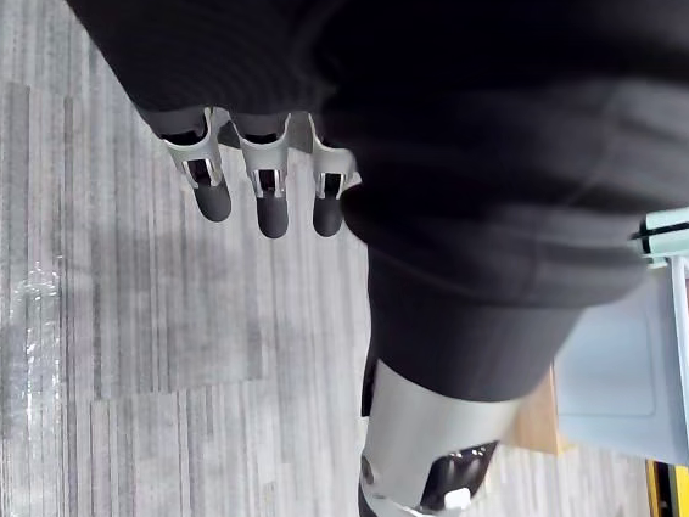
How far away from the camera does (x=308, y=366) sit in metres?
0.733

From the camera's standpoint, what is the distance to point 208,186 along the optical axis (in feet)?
0.544

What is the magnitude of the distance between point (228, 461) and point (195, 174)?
59.5 centimetres

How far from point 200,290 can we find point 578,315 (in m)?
0.625

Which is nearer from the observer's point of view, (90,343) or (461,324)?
(461,324)

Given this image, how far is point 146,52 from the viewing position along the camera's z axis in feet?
0.243

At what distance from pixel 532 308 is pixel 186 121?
0.108 meters

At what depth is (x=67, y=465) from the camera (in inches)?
18.53

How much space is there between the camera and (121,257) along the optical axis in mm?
557

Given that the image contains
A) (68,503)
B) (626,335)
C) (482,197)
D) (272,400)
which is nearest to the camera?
(482,197)

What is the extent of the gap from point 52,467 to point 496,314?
62.5 centimetres

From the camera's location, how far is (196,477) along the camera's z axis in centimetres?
56.4

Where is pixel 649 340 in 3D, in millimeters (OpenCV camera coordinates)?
(821, 221, 986)

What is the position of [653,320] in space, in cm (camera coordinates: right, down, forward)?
(82.8, 16.8, 98.6)

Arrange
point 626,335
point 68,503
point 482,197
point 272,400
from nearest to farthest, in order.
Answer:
point 482,197, point 68,503, point 272,400, point 626,335

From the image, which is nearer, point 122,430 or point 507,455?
point 122,430

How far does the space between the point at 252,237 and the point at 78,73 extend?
352mm

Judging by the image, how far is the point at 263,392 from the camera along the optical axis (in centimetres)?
66.0

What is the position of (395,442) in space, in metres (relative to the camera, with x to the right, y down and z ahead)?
(0.011, 0.041, 0.080)

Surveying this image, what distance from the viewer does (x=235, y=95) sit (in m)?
0.082

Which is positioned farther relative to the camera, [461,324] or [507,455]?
[507,455]

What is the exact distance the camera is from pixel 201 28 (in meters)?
0.064

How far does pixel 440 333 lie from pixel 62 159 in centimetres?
64.7
